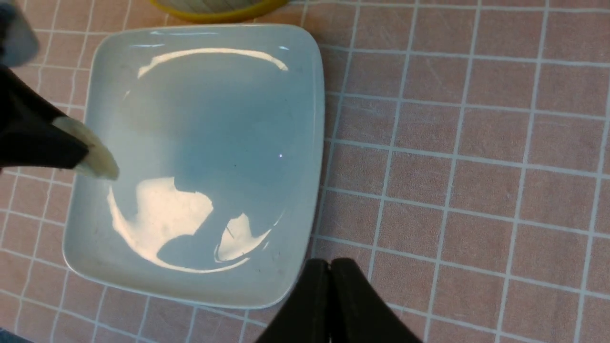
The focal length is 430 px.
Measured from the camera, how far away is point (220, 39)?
15.35 inches

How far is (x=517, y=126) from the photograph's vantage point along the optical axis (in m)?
0.32

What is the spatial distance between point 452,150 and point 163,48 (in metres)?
0.28

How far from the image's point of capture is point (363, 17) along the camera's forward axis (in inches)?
14.39

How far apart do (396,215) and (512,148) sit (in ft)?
0.32

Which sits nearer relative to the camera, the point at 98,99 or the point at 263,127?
the point at 263,127

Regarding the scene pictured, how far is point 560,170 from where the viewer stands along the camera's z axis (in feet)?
1.00

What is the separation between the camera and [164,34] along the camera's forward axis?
1.318ft

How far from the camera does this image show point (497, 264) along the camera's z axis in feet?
1.02

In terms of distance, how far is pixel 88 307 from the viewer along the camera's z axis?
0.42m

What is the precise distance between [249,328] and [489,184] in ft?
0.73

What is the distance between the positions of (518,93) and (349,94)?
0.13 meters

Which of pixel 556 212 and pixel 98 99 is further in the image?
pixel 98 99

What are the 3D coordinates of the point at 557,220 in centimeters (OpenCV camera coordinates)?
(17.0, 2.9, 30.3)

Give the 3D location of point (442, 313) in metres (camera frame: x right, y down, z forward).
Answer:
(0.094, 0.098, 0.319)

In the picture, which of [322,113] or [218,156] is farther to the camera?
[218,156]

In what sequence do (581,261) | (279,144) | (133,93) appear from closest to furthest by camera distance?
(581,261)
(279,144)
(133,93)

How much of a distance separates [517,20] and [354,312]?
317 millimetres

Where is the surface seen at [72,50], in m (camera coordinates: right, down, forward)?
(-0.258, -0.138, 0.464)

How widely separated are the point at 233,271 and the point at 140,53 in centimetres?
22.6

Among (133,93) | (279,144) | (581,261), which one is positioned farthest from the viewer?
(133,93)

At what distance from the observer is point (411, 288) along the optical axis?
0.33 metres

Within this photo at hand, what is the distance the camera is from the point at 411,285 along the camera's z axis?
0.33m
